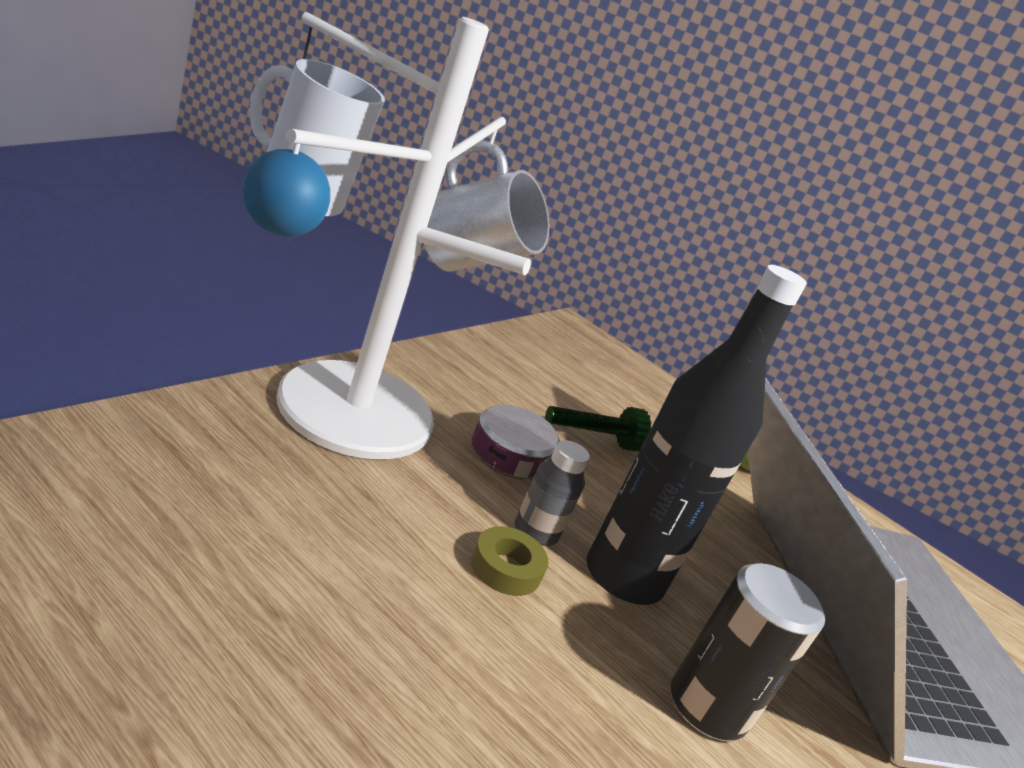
Behind the can seen at (746, 651), at a greater camera distance, sits the mug seen at (490, 212), by 184 mm.
The scene depth at the bolt seen at (622, 428) is 936 mm.
The 3D distance between the mug seen at (490, 212) and the bolt seen at (622, 428) comes to 297 mm.
Measured from the camera, point (122, 237) is 3011 mm away.
Seen from the camera, the laptop seen at (870, 614) lies at a depth of 629 mm.
Of point (587, 496) and point (725, 416), the one farther from the camera is point (587, 496).
For point (669, 312) versus point (809, 460), closer to the camera is point (809, 460).
Point (725, 416) and the laptop seen at (870, 614) are 179 mm apart.
